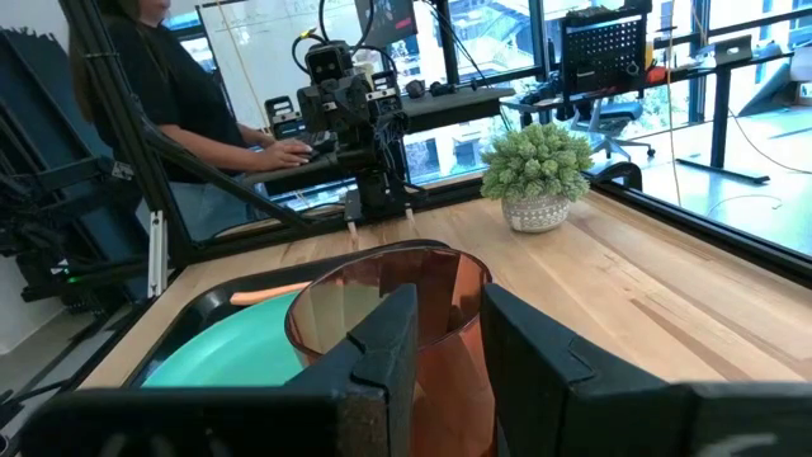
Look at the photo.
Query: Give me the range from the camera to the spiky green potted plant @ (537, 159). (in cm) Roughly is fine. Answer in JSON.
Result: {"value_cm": 54}
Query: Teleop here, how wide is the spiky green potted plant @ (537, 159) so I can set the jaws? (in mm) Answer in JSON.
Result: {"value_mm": 132}
